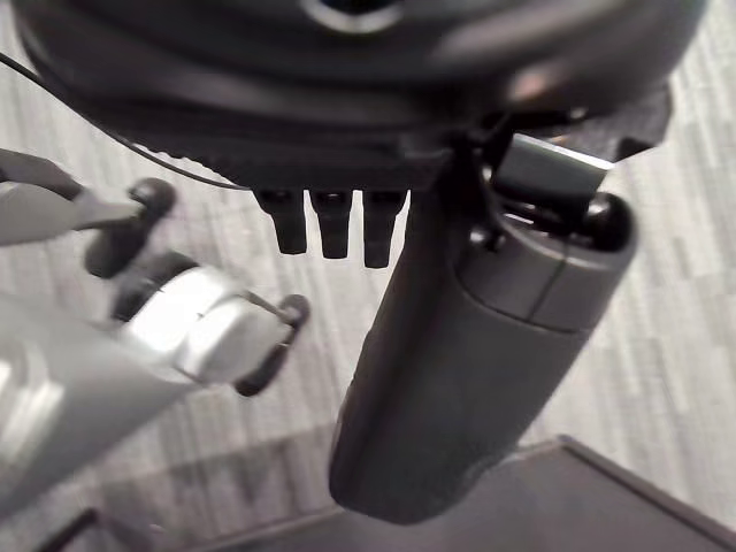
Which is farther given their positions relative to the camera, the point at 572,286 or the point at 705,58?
the point at 705,58

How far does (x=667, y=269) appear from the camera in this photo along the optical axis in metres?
0.742

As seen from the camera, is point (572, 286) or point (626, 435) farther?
point (626, 435)

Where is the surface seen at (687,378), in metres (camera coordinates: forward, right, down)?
(0.734, 0.679, 0.194)

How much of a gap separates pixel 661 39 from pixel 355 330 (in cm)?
63.0

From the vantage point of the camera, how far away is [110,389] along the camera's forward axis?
0.600ft

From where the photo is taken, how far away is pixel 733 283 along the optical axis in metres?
0.765

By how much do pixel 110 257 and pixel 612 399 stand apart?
38.90 inches

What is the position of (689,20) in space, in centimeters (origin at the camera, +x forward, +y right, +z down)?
(4.2, 4.0, -3.3)

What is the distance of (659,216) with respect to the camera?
74.6cm

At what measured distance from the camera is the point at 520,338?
0.204ft

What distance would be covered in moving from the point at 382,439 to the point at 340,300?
58.9 cm

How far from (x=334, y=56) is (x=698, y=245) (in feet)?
3.360

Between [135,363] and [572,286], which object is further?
[135,363]

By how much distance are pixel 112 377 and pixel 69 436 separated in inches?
1.32

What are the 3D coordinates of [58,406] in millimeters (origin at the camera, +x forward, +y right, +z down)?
(151, -138, 52)

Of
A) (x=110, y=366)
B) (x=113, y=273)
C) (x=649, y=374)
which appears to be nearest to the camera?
(x=110, y=366)

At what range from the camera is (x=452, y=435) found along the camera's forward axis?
64mm

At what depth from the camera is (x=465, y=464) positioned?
68mm

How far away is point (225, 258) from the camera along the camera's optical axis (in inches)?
24.88

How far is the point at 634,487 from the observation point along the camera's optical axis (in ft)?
0.989

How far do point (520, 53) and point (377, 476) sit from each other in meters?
0.081

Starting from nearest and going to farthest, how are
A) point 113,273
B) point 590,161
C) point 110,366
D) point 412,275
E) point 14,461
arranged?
point 590,161, point 412,275, point 14,461, point 110,366, point 113,273
